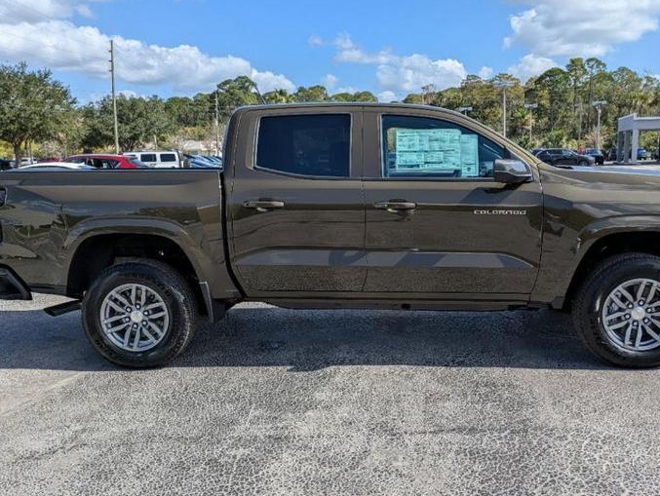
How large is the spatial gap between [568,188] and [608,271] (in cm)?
66

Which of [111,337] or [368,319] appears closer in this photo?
[111,337]

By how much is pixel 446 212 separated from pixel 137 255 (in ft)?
7.96

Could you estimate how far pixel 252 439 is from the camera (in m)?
3.54

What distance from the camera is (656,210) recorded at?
13.8ft

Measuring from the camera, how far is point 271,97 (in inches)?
1519

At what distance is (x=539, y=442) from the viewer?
338 centimetres

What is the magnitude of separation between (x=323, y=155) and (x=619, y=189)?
2.13 meters

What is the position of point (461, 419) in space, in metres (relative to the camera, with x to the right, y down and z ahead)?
(0.80, 1.04, 3.69)

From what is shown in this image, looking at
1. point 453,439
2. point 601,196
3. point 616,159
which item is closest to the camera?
point 453,439

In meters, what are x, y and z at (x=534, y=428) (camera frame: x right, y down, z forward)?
(1.20, 1.06, 3.55)

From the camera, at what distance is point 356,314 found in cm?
614

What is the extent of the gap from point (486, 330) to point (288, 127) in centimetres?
253

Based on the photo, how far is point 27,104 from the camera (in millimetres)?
42491

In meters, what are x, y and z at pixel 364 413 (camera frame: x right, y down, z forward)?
(0.22, 1.04, 3.83)

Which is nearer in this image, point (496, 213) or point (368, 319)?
point (496, 213)

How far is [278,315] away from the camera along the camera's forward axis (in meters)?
6.18

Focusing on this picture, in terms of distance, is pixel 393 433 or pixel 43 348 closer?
pixel 393 433

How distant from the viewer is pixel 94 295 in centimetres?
464

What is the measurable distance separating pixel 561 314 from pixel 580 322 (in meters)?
1.61

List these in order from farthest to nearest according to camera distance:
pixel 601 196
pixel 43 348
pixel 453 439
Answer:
1. pixel 43 348
2. pixel 601 196
3. pixel 453 439

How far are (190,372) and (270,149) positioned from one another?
1.79 m

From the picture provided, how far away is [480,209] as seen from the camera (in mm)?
4314
